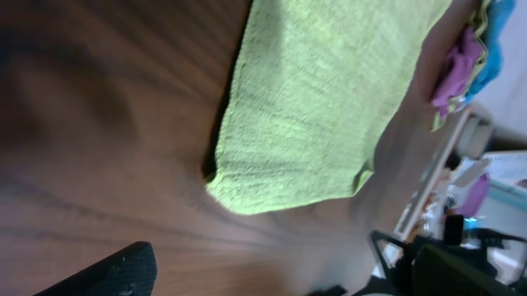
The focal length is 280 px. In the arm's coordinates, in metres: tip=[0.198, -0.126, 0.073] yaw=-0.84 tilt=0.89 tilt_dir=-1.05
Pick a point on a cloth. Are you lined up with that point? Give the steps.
Cloth: at (328, 56)
Where the gripper would land if lowered straight down: (144, 159)
Error right in the image ≈ 0.156 m
Error up in the image ≈ 0.018 m
Image right, in the arm's axes = (cos(yaw), sin(yaw)) = (cos(-0.84), sin(-0.84)) = (0.667, -0.745)
Image up, in the arm's axes = (-sin(yaw), cos(yaw)) = (0.745, 0.667)
Move = error right × image right + error up × image up = 0.156 × (0.667, -0.745) + 0.018 × (0.745, 0.667) = (0.117, -0.104) m
New position = tip + move = (0.198, -0.126) + (0.117, -0.104) = (0.315, -0.230) m
Distance to move = √(0.117² + (-0.104)²) = 0.157 m
Lined up (within 0.02 m)? 0.157 ≥ 0.02, so no
